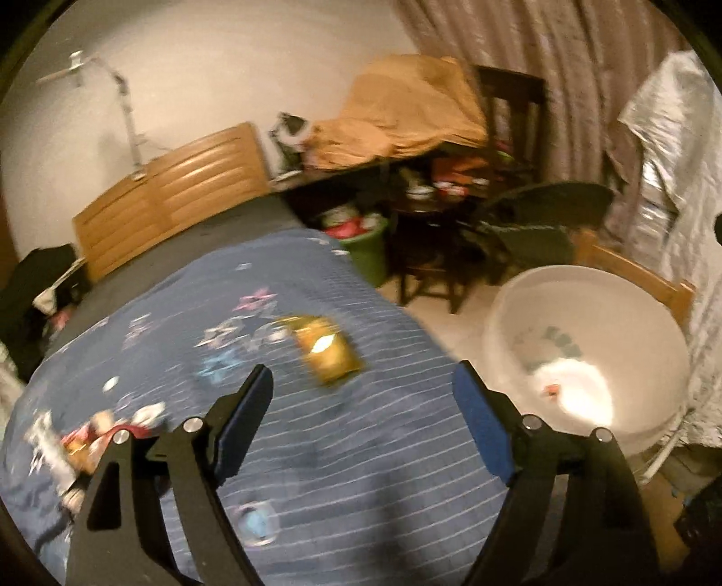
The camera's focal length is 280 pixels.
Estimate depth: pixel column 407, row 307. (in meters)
1.21 meters
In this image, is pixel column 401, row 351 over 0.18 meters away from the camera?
yes
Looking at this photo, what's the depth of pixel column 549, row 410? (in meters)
0.16 meters
